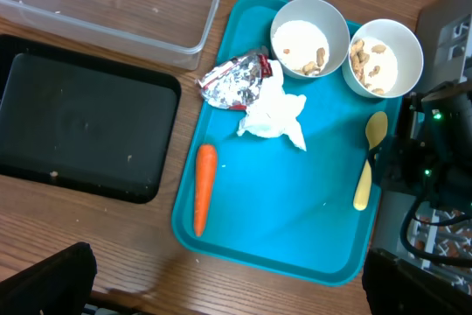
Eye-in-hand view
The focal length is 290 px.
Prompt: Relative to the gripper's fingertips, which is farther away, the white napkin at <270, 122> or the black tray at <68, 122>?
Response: black tray

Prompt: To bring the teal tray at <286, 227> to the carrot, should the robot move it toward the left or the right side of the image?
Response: left

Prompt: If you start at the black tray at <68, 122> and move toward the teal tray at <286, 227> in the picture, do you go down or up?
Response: down

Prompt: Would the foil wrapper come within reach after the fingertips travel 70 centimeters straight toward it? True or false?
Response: True

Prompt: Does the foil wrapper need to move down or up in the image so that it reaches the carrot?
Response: down

